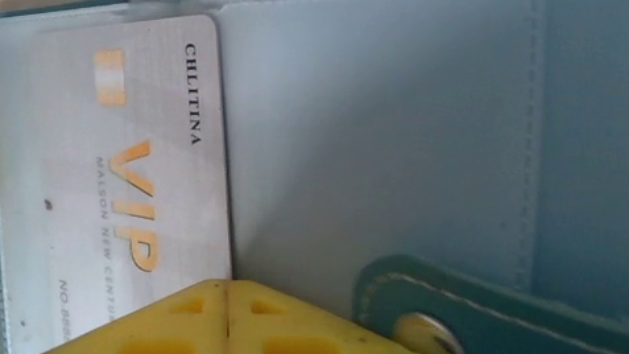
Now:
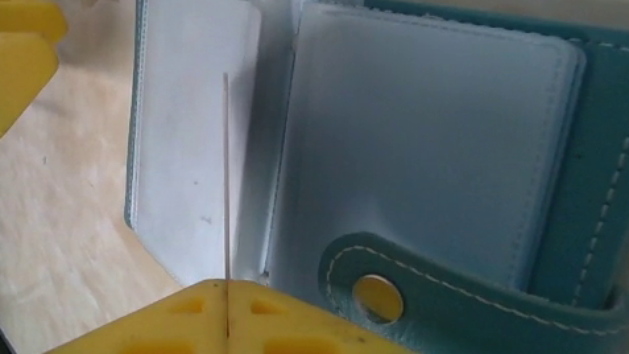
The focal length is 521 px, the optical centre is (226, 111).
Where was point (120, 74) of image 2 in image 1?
out of view
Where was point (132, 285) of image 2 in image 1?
out of view
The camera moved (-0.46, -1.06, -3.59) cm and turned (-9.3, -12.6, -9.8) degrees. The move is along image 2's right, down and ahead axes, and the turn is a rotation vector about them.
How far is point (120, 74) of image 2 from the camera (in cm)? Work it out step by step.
In image 1: out of view, so can't triangulate
Estimated depth ≈ 22.6 cm
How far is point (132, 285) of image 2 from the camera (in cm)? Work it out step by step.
In image 1: out of view, so can't triangulate
Estimated depth ≈ 23.7 cm
